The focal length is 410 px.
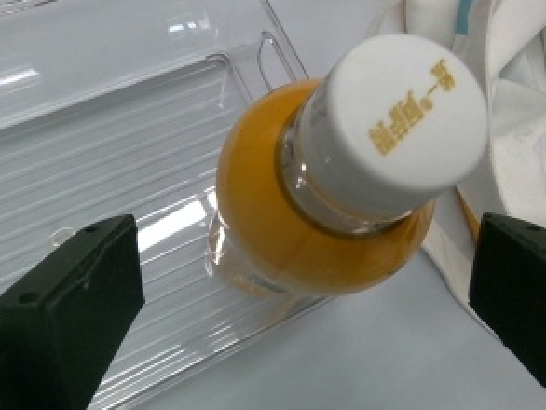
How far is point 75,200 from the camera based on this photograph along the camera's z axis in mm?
223

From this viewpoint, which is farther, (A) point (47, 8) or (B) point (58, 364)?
(A) point (47, 8)

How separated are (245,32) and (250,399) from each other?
222 mm

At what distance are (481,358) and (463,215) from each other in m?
0.09

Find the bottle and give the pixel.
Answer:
[328,209]

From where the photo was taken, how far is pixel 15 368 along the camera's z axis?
0.06 meters

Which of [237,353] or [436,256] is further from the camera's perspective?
[436,256]

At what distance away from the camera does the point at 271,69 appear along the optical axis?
0.26m

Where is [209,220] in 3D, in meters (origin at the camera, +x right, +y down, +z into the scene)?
(-0.037, 0.009, 0.233)

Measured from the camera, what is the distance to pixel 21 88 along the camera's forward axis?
0.23 meters

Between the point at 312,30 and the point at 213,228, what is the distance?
149 millimetres

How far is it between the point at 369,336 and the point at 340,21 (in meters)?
0.21

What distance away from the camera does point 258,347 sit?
225 mm

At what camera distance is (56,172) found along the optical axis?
8.82 inches

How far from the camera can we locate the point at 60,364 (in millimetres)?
63

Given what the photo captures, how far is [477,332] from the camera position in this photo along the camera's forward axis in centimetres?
24.7

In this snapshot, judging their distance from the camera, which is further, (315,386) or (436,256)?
(436,256)

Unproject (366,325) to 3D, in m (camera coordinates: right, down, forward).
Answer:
(0.055, 0.071, 0.237)
